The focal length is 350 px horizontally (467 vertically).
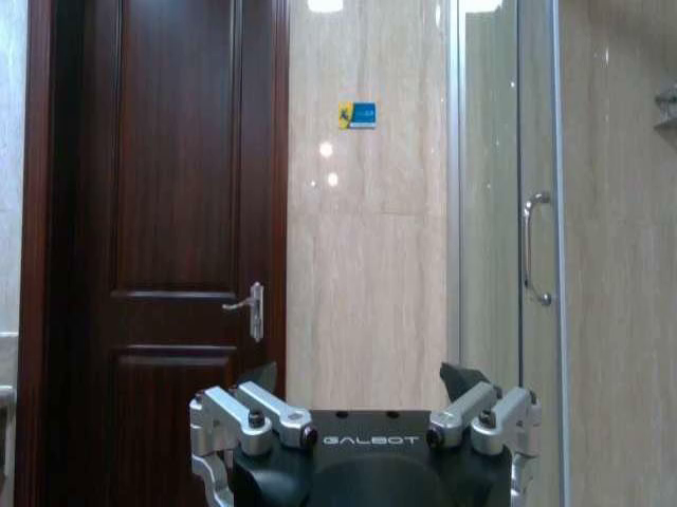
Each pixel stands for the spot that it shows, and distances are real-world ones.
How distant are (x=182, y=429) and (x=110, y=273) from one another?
1.549 feet

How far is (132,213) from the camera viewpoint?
3.894ft

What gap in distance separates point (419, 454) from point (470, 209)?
100.2cm

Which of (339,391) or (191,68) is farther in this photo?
(191,68)

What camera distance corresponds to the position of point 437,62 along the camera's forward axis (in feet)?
3.660

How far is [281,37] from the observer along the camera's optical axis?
109.8cm

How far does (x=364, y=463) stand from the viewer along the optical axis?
0.382 ft

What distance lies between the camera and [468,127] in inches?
41.93

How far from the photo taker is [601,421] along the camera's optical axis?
105.0cm

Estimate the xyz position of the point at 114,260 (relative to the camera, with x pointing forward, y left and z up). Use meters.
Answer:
(1.178, 0.788, -0.002)

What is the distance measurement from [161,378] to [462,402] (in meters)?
1.240

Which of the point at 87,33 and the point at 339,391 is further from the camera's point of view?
the point at 87,33

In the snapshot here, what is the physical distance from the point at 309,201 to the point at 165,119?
57.9 cm

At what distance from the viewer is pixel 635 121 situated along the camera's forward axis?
43.29 inches

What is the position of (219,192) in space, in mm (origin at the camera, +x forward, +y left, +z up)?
(1191, 429, 174)

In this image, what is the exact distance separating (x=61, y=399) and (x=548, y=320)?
141.6 centimetres

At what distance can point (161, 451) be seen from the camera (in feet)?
3.771

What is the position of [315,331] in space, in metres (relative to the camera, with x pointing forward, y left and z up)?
(1.069, 0.085, -0.166)

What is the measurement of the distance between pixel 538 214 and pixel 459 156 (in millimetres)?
457

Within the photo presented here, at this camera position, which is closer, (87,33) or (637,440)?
(637,440)

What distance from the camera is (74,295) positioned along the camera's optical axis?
1.165 meters
